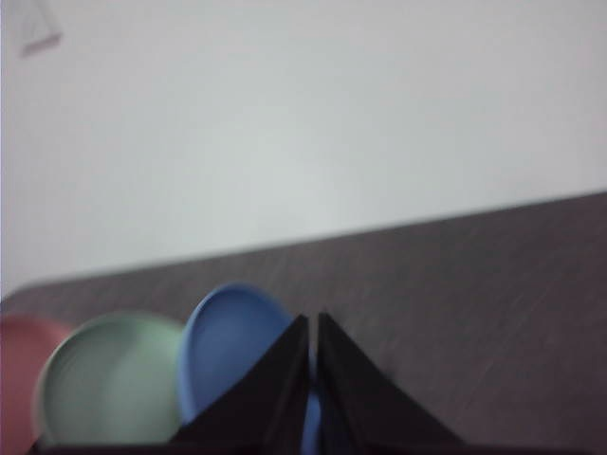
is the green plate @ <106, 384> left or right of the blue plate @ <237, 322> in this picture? left
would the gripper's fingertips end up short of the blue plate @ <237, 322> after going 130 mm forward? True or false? true
